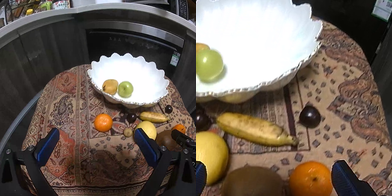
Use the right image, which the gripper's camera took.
In the real world, the longest dimension of the banana at (x=254, y=129) is about 0.10 m.
The real-world distance between the kiwi at (x=254, y=192) and the green apple at (x=208, y=64) is approximately 0.18 m.
To grasp the banana at (x=254, y=129), the gripper must open about 0.03 m.
The camera sees the yellow round fruit at (x=206, y=154) at a depth of 0.17 m.
